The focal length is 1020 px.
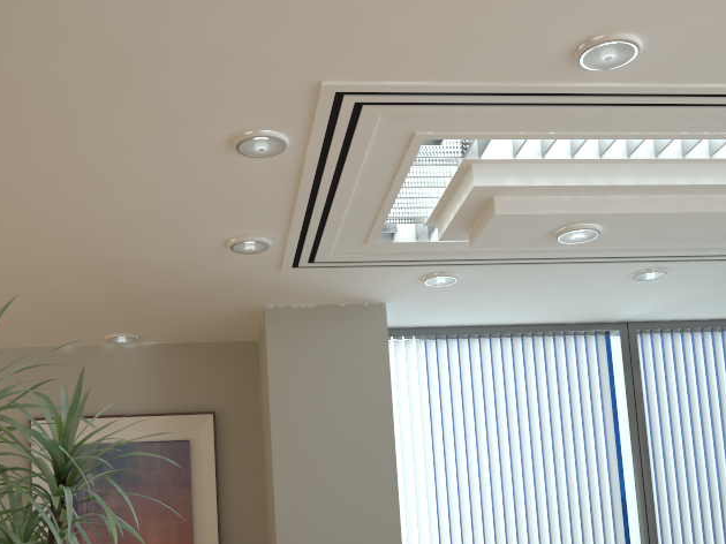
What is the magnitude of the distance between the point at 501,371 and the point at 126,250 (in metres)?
3.20

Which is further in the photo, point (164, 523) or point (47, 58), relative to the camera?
point (164, 523)

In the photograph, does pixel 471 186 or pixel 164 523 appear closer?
pixel 471 186

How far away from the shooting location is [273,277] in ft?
19.7

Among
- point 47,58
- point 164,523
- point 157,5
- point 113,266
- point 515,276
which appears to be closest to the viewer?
point 157,5

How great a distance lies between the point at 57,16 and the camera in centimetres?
331

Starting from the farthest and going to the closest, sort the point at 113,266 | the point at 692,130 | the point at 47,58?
the point at 113,266
the point at 692,130
the point at 47,58

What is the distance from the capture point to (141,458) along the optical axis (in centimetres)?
703

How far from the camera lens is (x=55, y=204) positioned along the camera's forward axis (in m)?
4.74

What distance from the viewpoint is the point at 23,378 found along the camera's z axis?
7124 millimetres

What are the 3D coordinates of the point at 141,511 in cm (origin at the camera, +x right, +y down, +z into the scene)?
(-155, 166, 692)

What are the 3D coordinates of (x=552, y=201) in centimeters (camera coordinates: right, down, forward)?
(87, -31, 478)

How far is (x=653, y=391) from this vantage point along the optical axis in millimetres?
7620

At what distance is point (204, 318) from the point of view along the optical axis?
22.2ft

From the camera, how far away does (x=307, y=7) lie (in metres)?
3.36

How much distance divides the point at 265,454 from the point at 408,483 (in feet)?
3.43

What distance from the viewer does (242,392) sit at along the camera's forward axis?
24.0ft

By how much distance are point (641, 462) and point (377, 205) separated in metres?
3.46

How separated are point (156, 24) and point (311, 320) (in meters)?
3.40

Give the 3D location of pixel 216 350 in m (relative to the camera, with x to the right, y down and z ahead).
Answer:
(-1.07, 0.57, 7.39)

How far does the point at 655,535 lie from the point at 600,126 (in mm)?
3917

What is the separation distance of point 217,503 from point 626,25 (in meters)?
4.59

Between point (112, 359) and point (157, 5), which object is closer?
point (157, 5)
